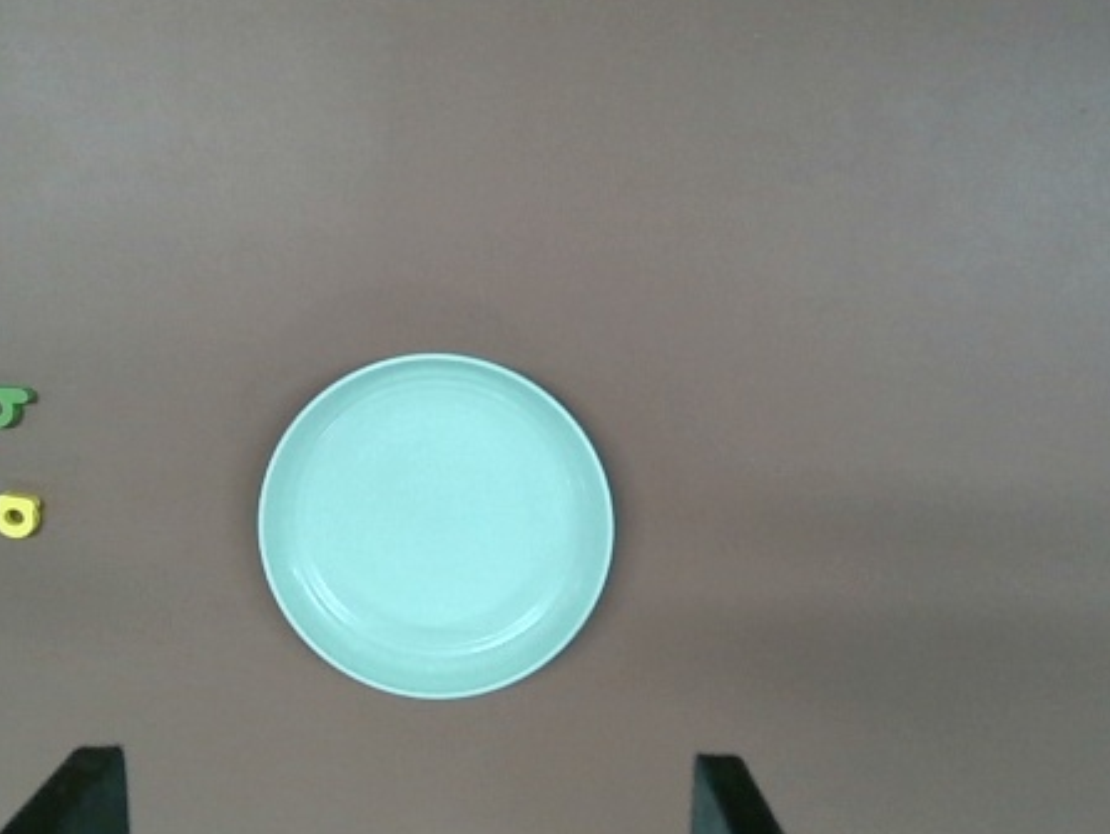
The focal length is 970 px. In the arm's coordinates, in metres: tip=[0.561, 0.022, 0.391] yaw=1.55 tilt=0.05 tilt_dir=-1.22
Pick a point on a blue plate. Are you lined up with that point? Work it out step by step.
Blue plate: pixel (434, 501)
Spot straight below the gripper: (486, 439)
Offset right in the image: about -0.031 m
Offset up in the image: about -0.037 m
Image right, in the arm's axes = (cos(yaw), sin(yaw)) = (cos(1.55), sin(1.55)) = (0.021, 1.000)
Image up, in the arm's axes = (-sin(yaw), cos(yaw)) = (-1.000, 0.021)
Move = offset right * image right + offset up * image up = -0.031 * (0.021, 1.000) + (-0.037) * (-1.000, 0.021) = (0.036, -0.032) m
Target = tip + move = (0.561, 0.022) + (0.036, -0.032) = (0.597, -0.010) m
Length of the move = sqrt(0.036^2 + (-0.032)^2) = 0.048 m
Lined up (within 0.02 m)? 0.048 >= 0.02, so no
